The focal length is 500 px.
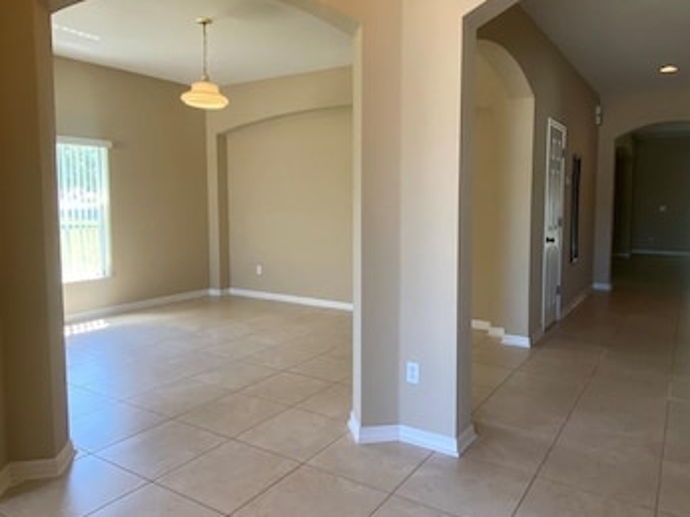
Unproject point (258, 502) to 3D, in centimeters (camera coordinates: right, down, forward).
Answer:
(-39, 111, 236)

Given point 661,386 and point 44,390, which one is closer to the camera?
point 44,390

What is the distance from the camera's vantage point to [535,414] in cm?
323

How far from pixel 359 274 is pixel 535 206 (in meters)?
2.61

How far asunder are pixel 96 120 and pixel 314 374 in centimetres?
413

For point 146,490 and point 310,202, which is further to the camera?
point 310,202

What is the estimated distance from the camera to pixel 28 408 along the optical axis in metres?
2.53

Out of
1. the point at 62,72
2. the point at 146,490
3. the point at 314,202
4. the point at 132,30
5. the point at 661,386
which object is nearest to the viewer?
the point at 146,490

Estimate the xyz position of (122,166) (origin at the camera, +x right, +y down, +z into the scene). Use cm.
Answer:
(-275, -116, 621)

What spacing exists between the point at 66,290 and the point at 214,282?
2154 millimetres

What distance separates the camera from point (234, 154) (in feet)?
23.9

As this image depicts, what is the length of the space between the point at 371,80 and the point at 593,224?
19.2 ft

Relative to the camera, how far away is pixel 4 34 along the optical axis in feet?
7.51

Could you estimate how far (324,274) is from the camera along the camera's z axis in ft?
21.9

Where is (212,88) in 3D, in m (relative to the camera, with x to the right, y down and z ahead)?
(-1.23, -1.59, 4.59)

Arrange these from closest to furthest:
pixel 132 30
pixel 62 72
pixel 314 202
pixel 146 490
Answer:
pixel 146 490, pixel 132 30, pixel 62 72, pixel 314 202

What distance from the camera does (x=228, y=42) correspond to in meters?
4.92

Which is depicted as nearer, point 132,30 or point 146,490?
point 146,490

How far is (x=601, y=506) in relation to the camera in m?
2.27

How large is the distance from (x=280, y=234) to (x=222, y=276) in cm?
122

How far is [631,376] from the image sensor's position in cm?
386

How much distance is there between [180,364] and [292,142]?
350 cm

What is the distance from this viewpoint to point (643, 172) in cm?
1218
